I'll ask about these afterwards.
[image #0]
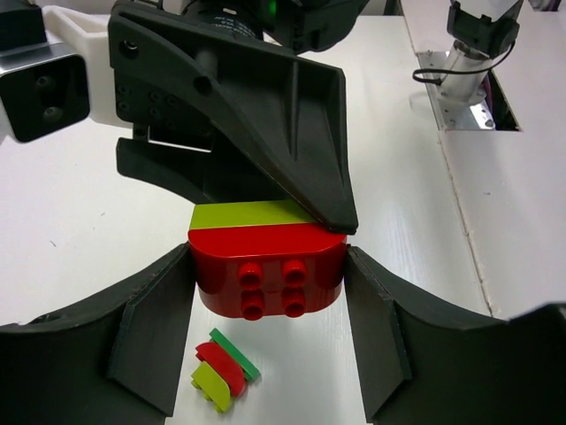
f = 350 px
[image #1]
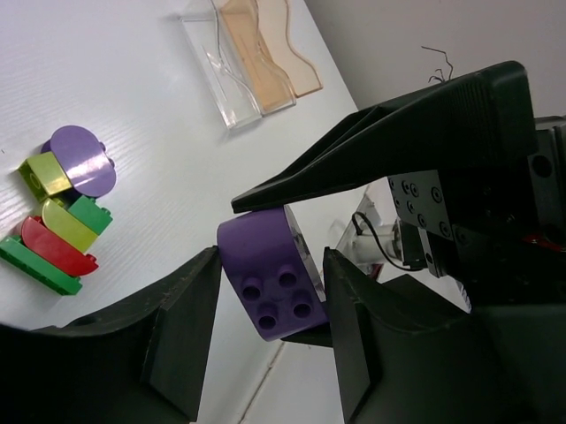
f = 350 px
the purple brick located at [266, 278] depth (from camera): 143 mm.
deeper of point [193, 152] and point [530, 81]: Point [530, 81].
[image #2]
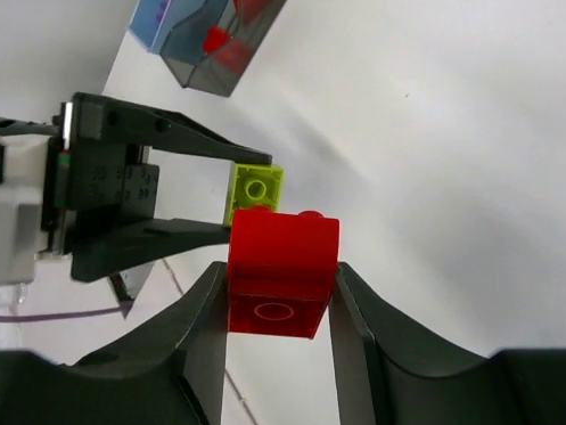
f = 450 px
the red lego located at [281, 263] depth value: 128 mm.
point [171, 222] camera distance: 303 mm.
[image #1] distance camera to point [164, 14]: 412 mm.
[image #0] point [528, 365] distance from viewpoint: 41 mm.
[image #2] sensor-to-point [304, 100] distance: 454 mm.
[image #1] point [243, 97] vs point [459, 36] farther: Point [459, 36].
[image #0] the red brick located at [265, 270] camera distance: 126 mm.
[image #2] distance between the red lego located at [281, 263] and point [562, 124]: 262 mm.
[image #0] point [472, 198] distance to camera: 477 mm.
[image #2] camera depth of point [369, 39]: 404 mm.
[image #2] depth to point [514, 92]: 317 mm.
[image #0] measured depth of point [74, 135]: 557 mm.
